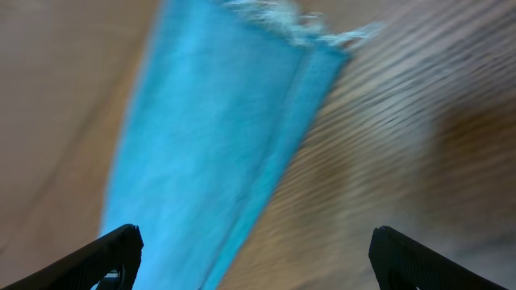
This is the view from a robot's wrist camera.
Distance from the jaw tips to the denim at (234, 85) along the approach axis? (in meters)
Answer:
~0.118 meters.
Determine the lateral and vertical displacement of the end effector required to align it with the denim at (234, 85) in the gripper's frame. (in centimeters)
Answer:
1.6 centimeters left and 3.1 centimeters up.
